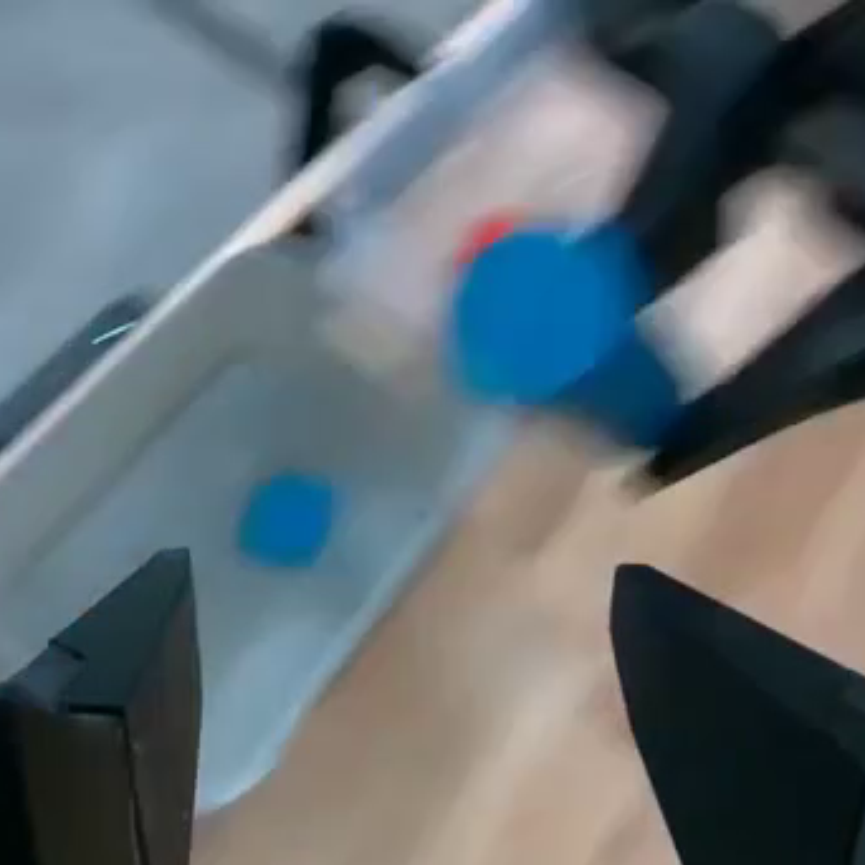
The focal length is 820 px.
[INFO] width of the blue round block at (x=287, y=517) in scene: 3.7 cm
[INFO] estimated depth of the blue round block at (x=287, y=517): 35.2 cm
